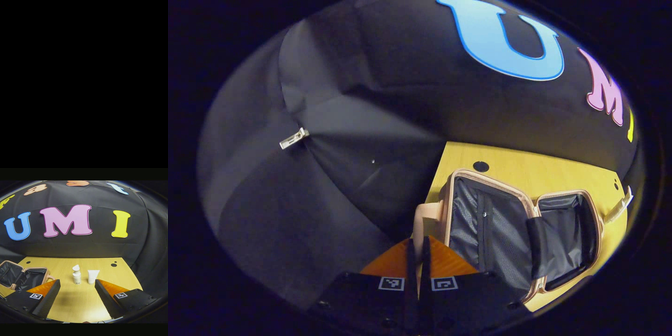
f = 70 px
Depth ordering question: the suitcase at (19, 276) in front of pixel (33, 239) relative to the camera? Answer in JSON.
Answer: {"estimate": true}
Depth ordering question: the tube at (92, 276) in front of pixel (42, 237) relative to the camera? Answer in JSON.
Answer: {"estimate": true}
Depth ordering question: pixel (54, 226) in front of the pump bottle at (76, 275) relative to the camera? Answer in JSON.
Answer: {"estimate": false}
Depth ordering question: pixel (87, 285) in front of pixel (26, 296) relative to the camera? Answer in JSON.
Answer: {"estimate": false}
Depth ordering question: pixel (68, 278) in front of pixel (24, 263) relative to the camera? Answer in JSON.
Answer: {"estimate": true}
What's the straight distance from the suitcase at (19, 276) over to the pump bottle at (76, 275) (meters)? Answer in JSON.
Answer: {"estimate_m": 0.399}
